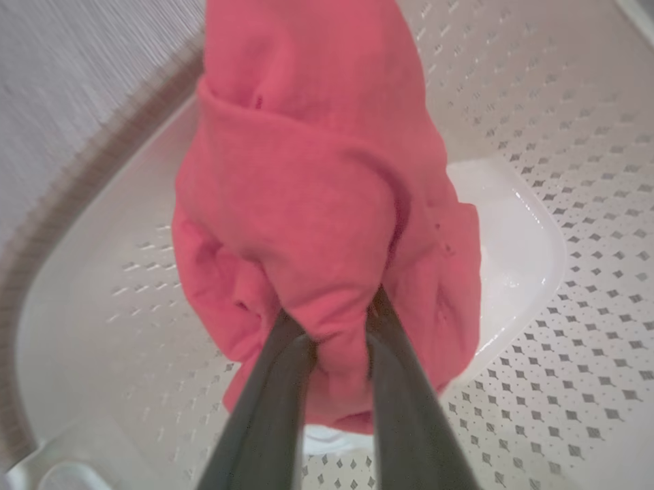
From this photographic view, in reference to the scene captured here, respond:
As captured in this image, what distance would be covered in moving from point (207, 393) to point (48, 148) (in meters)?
0.248

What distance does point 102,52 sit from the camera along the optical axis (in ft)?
0.926

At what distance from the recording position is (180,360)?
20.4cm

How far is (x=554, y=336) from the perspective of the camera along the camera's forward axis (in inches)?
8.21

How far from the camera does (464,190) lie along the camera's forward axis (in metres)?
0.235

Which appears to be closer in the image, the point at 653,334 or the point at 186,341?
the point at 653,334

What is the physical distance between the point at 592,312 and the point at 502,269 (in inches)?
2.39

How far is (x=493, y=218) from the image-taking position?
233 millimetres

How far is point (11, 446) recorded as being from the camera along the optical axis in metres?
0.125

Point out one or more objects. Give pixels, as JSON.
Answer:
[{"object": "bunched red garment", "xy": [317, 171]}, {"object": "basket", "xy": [595, 171]}]

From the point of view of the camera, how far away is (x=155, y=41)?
0.913ft

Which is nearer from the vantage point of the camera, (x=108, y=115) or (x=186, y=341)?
(x=186, y=341)

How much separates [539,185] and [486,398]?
0.469ft

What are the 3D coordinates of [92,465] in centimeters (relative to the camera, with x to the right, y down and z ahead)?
(-10.0, 9.4, 14.5)

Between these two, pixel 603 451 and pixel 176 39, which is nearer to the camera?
pixel 603 451

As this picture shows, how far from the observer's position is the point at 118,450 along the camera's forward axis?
157 mm

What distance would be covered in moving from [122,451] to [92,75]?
28.9 centimetres

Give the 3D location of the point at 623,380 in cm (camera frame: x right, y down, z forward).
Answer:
(15.2, 7.0, 15.9)
